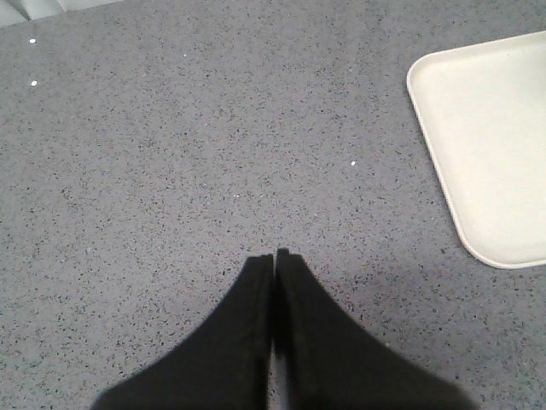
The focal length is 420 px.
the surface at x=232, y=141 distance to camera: 42.6 centimeters
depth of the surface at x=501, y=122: 38.4 centimeters
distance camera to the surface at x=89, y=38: 53.5 centimeters
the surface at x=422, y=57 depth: 41.8 centimeters
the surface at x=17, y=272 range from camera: 39.6 centimeters
